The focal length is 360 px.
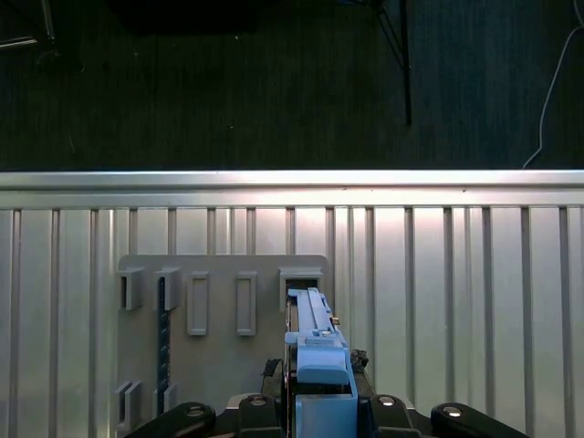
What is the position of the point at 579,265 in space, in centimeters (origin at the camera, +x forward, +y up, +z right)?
(36.2, -4.4, 29.2)

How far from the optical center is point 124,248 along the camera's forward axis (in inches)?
14.14

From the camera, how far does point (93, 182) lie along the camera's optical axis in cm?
36.1

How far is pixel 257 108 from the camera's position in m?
1.186

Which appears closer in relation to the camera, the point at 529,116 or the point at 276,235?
the point at 276,235

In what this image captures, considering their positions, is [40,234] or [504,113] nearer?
[40,234]

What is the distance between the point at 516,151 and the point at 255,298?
3.939ft

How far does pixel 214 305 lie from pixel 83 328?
0.447 feet

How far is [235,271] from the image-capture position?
351 millimetres

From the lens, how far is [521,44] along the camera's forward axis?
121.9 centimetres

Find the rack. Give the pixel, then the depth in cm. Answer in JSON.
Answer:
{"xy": [219, 274], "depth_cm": 35.1}

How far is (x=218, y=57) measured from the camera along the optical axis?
119.2 cm

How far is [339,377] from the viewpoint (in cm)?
12.3

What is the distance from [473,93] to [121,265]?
49.16 inches

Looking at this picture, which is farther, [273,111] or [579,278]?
[273,111]

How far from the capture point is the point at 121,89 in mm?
1186

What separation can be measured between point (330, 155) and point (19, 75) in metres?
1.070

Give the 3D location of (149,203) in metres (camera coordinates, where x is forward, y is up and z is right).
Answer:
(0.361, 0.019, -0.143)
